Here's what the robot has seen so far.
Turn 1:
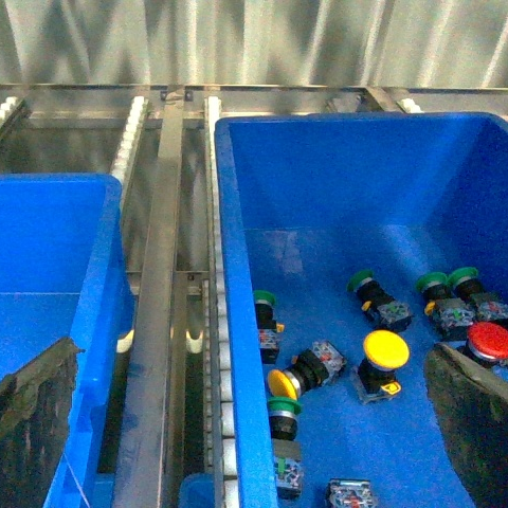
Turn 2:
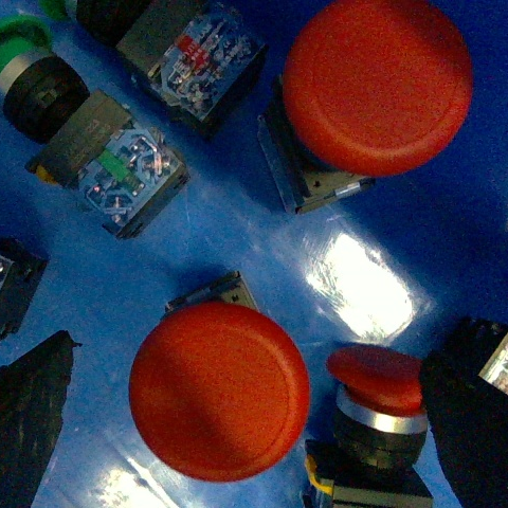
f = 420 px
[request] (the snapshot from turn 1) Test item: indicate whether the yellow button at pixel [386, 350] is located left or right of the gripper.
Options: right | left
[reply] right
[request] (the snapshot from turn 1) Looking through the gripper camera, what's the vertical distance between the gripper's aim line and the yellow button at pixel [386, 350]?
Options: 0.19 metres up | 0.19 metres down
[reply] 0.19 metres down
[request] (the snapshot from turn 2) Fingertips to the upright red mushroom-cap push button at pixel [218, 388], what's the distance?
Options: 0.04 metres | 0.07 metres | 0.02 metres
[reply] 0.02 metres
